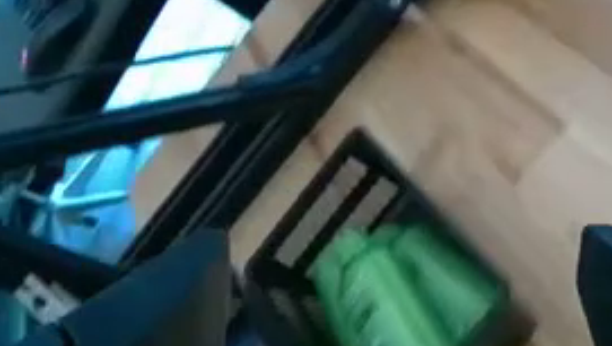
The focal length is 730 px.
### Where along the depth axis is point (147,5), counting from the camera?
823 mm

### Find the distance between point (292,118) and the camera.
546 mm

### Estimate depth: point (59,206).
2886 mm

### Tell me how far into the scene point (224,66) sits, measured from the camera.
689 mm

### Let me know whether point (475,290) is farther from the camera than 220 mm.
Yes

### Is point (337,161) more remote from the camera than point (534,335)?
Yes

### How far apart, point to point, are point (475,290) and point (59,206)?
2743 mm

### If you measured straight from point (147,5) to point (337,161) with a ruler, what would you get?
482 mm

